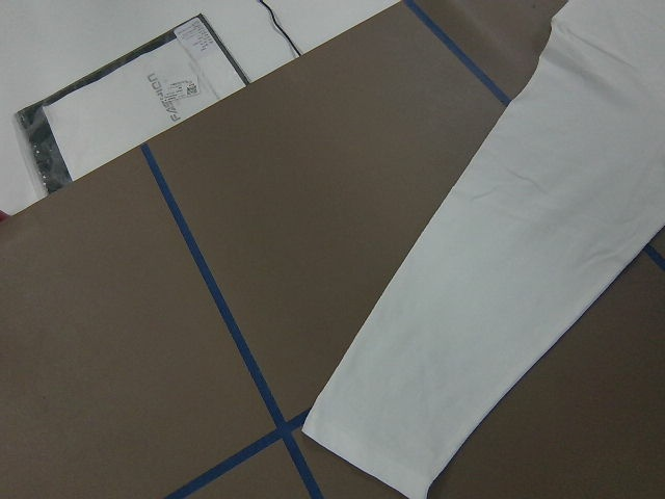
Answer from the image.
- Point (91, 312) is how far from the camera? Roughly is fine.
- 54 centimetres
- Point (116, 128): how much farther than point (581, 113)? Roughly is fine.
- 22 centimetres
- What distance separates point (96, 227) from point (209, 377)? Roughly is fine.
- 24 centimetres
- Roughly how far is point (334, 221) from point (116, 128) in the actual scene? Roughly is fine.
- 44 centimetres
